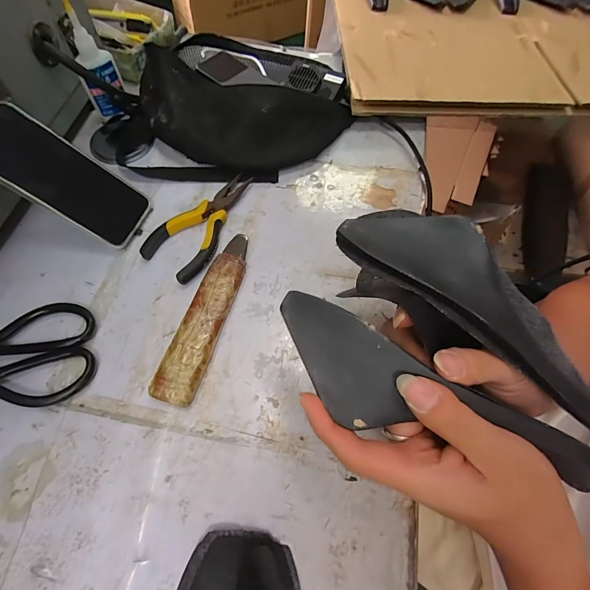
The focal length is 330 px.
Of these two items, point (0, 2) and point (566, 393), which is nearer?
point (566, 393)

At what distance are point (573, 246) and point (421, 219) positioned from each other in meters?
1.361

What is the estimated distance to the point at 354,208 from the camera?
1.352ft

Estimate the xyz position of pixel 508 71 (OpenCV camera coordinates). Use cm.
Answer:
(30.5, -32.1, 50.7)

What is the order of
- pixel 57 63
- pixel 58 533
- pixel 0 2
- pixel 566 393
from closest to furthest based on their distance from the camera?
pixel 566 393 < pixel 58 533 < pixel 0 2 < pixel 57 63

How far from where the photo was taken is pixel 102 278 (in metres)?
0.348

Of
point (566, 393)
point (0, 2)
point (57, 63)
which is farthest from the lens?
point (57, 63)

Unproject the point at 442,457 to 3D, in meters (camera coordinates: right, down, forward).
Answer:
(0.084, 0.094, 0.192)

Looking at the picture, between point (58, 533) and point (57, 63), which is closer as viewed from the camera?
point (58, 533)

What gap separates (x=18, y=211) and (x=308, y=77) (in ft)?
1.274

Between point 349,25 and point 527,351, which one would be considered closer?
point 527,351

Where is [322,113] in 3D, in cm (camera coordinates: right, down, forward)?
(3.3, -22.9, 43.2)

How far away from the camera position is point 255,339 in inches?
12.95

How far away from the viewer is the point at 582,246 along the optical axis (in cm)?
125.0

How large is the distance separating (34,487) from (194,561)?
148 millimetres

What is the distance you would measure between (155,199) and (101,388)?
0.229 metres

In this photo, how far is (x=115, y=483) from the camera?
0.263m

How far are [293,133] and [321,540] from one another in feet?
1.421

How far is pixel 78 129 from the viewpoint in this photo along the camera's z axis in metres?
0.439

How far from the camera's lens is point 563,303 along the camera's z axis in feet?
1.276

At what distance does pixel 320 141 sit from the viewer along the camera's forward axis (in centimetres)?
43.9

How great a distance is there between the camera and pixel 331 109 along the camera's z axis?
1.447 ft

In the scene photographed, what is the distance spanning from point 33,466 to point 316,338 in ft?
0.882
